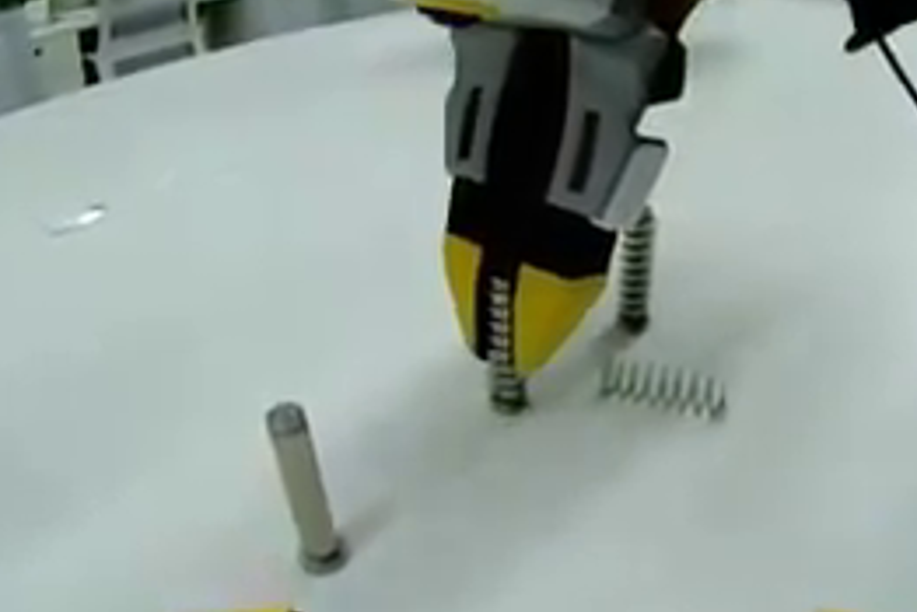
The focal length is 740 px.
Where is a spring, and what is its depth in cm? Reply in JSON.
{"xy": [635, 382], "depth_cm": 30.5}
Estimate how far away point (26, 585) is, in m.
0.185
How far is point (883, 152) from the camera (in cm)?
60.3
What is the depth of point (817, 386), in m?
0.301
